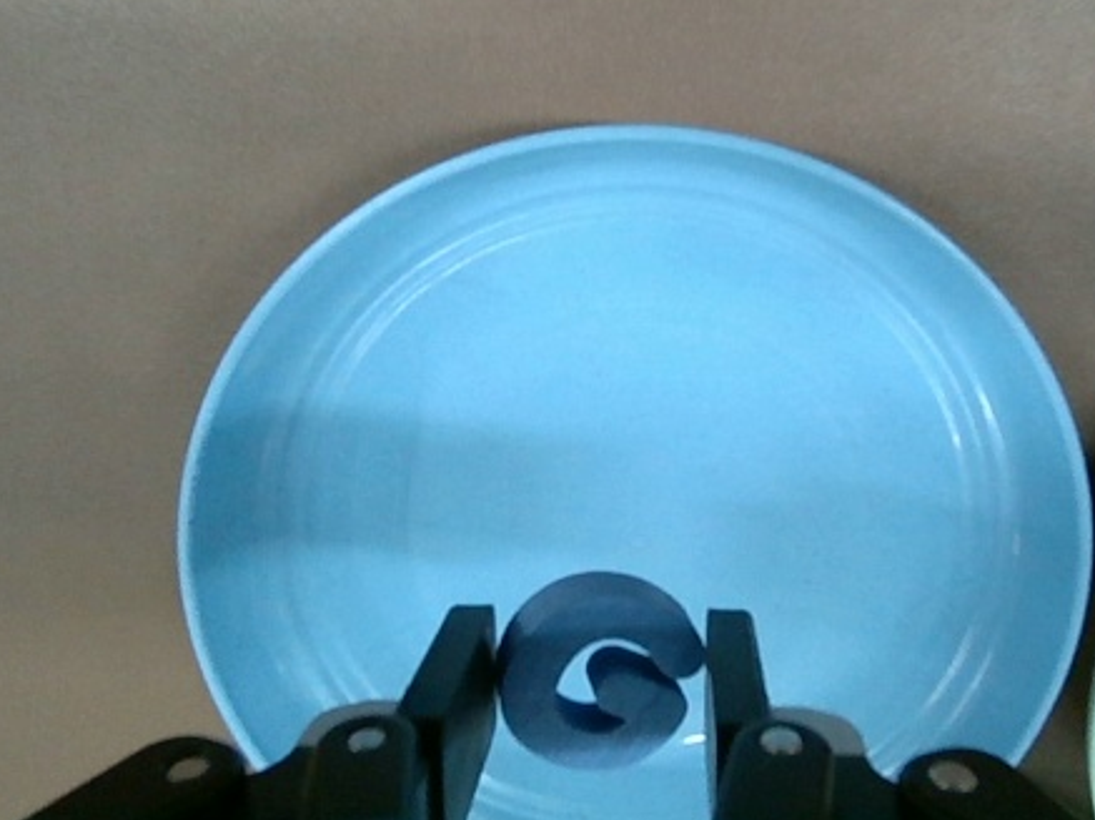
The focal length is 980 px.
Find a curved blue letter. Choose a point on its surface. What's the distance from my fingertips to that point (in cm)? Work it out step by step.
Where the fingertips would meet: at (598, 692), depth ≈ 16.4 cm
Curved blue letter: at (592, 708), depth ≈ 15.5 cm
Ahead = object depth - fingertip depth = 15.5 - 16.4 = -0.9 cm
Right of the fingertips ≈ 0.0 cm
Down from the fingertips ≈ -0.1 cm
Straight-line distance = √(ahead² + right² + down²) = √((-0.9)² + 0.0² + (-0.1)²) = 0.9 cm
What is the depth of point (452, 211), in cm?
18.7
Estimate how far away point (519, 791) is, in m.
0.217
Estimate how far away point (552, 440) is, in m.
0.205
